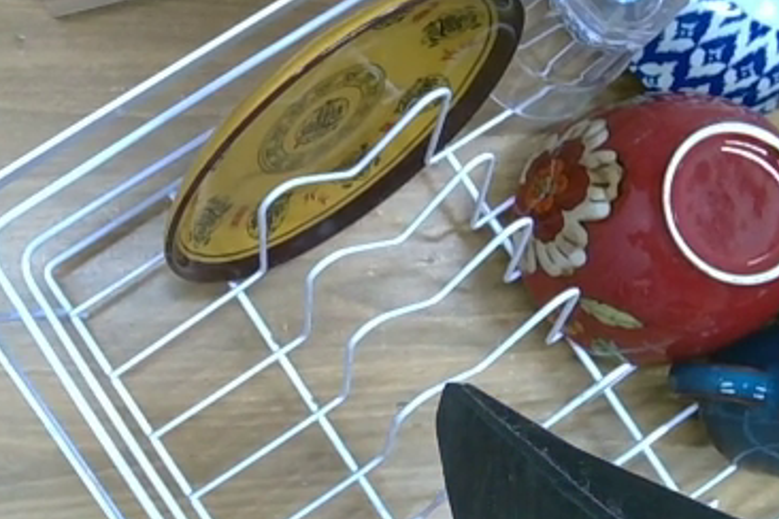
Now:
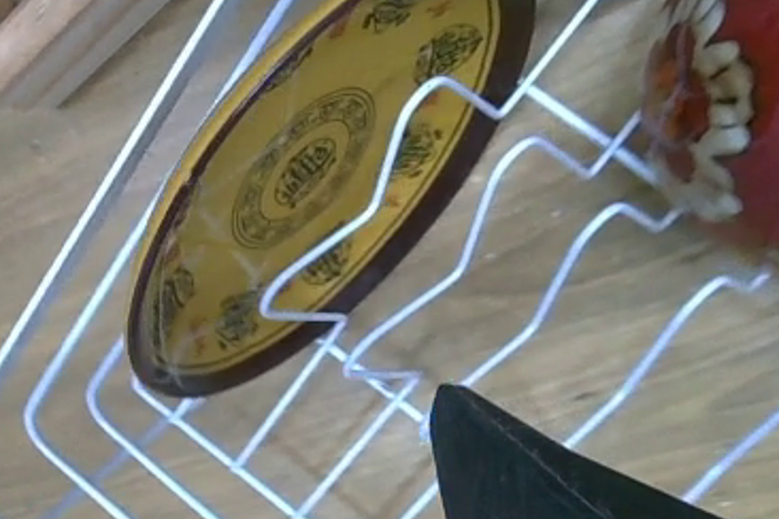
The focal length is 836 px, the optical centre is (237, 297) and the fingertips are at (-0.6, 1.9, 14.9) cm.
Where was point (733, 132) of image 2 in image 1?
[600, 206]
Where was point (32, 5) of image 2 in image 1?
out of view
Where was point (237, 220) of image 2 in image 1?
[264, 147]
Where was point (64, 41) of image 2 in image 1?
out of view
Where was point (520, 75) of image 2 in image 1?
[452, 138]
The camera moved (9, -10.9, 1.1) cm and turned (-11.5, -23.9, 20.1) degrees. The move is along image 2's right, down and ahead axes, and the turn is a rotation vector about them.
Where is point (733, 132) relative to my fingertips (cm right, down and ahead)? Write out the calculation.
Match in image 1: (600, 206)
Lens distortion: small
Corrected for the turn = (600, 206) rotated by (11.5, 23.9, -20.1) degrees = (1066, -287)
Disparity in y = -287 - 132 = -419 px
Pixels from centre = -287 - 297 = -584 px
Depth = (focal length · move down - pixels from centre · move ahead) / disparity = (836 · (-10.9) - (-584) · 1.1) / (-419) = (-9112.4 - (-642.4)) / (-419) = -8470 / (-419) = 20.2 cm
Right of the camera = (x - centre x) · depth / focal length = (733 - 237) · 20.2 / 836 = 12.0 cm
Down from the camera = (y - centre y) · depth / focal length = (132 - 297) · 20.2 / 836 = -4.0 cm
From the fingertips = (right, down, depth) - fingertips = (12.0, -4.0, 20.2) - (-0.6, 1.9, 14.9) = (12.6, -5.9, 5.3) cm
Between the fingers? no
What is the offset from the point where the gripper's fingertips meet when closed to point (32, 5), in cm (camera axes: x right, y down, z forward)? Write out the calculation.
Match in image 1: out of view, so can't triangulate
Depth ≈ 27.4 cm
Right of the camera = (x - centre x) · depth / focal length = (32 - 237) · 27.4 / 836 = -6.7 cm
Down from the camera = (y - centre y) · depth / focal length = (5 - 297) · 27.4 / 836 = -9.6 cm
From the fingertips = (right, down, depth) - fingertips = (-6.7, -9.6, 27.4) - (-0.6, 1.9, 14.9) = (-6.1, -11.5, 12.5) cm
Between the fingers? no
